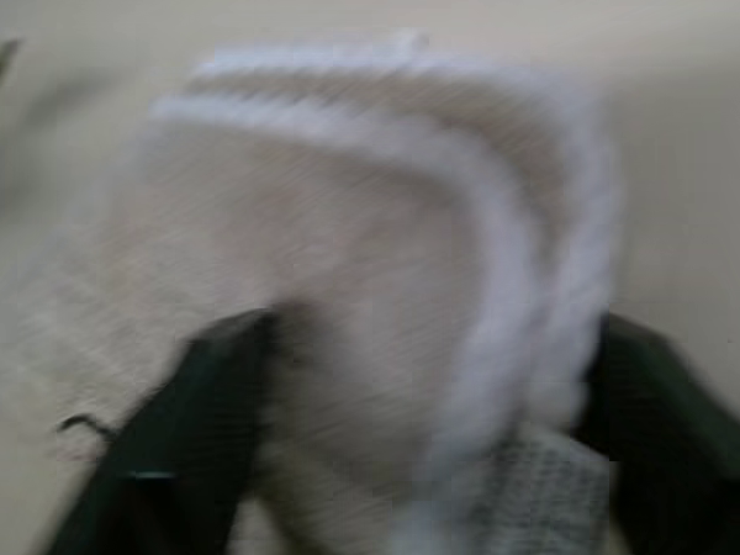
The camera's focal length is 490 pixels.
the surface at x=296, y=489 / the surface at x=411, y=191 distance	0.057 m
the surface at x=466, y=513 / the towel located at x=374, y=236 distance	0.049 m
the surface at x=360, y=84 / the surface at x=472, y=539 distance	0.083 m
the surface at x=331, y=164 / the surface at x=305, y=176 distance	0.007 m
depth at the towel located at x=374, y=236	0.091 m
camera range to the surface at x=472, y=539	0.068 m
